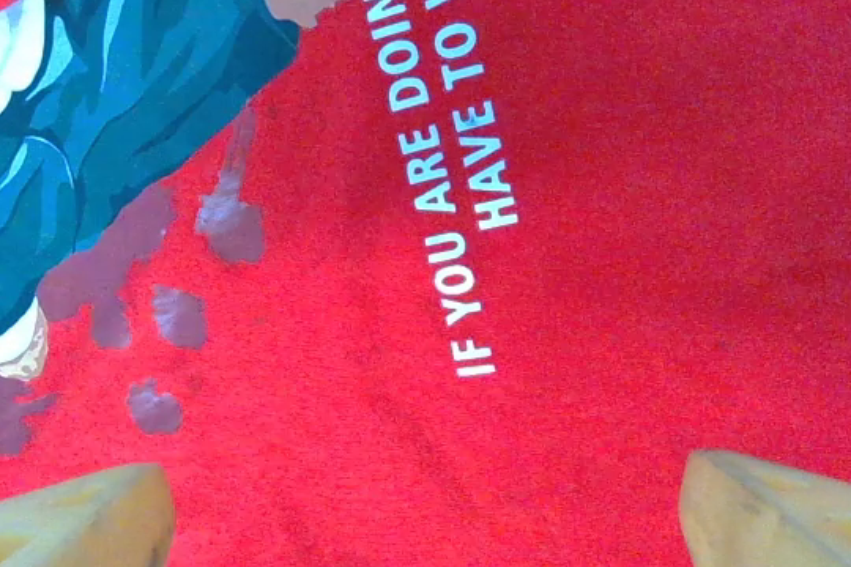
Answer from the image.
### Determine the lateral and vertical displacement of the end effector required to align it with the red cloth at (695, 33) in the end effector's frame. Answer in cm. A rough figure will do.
The gripper should go 5 centimeters right and 6 centimeters up.

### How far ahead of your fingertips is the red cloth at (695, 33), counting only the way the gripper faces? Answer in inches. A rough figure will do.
Approx. 2 inches.

